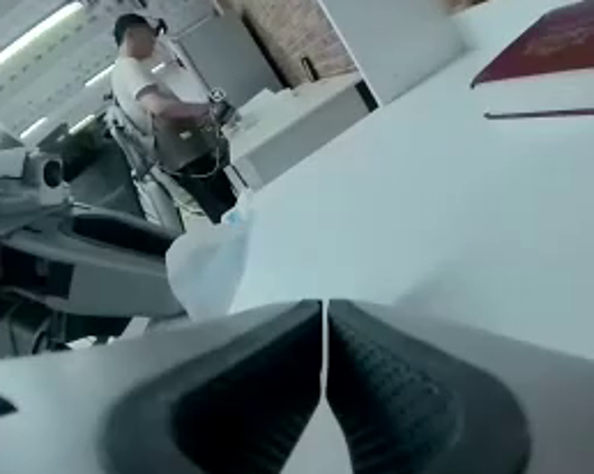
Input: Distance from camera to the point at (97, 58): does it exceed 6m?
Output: No
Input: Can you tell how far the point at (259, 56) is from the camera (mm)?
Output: The depth is 2420mm.
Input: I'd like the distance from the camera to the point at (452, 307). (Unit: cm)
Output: Roughly 20.6cm.
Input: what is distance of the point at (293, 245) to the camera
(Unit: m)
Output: About 0.386m.
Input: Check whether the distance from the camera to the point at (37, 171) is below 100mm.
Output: No
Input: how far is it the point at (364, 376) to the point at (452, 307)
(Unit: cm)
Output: Approximately 13.0cm.
